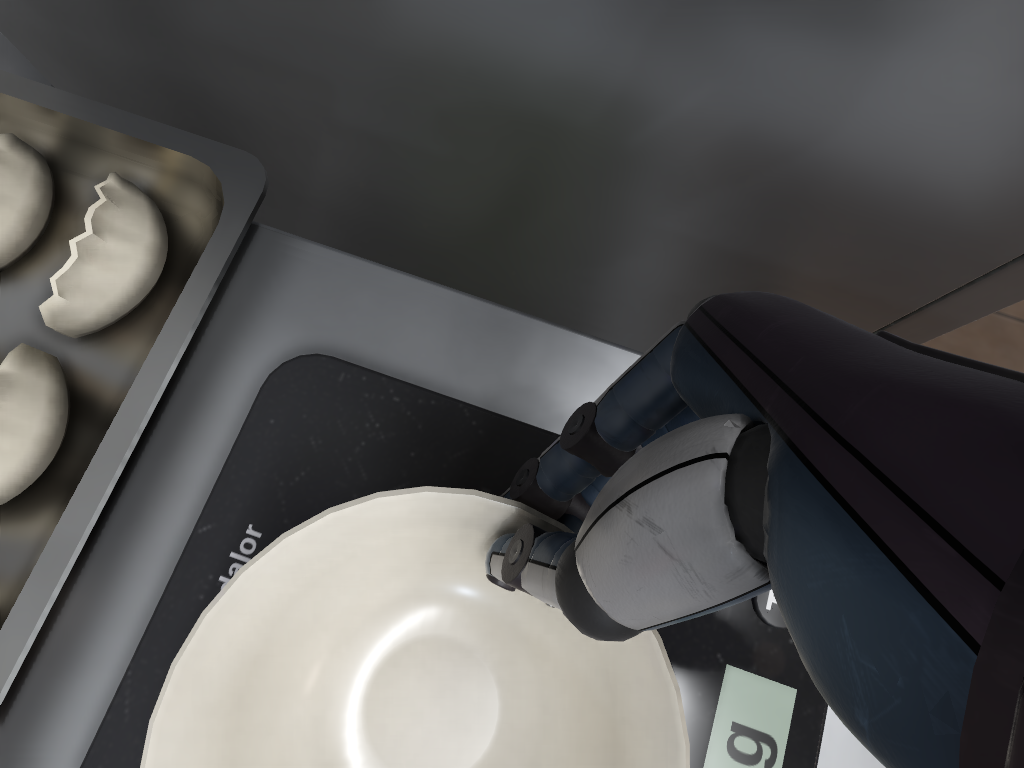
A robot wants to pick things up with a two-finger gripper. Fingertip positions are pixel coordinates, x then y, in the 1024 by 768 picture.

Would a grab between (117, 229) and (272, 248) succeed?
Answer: No

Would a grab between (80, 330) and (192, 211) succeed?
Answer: No

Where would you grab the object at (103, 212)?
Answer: [[58, 259], [217, 278]]

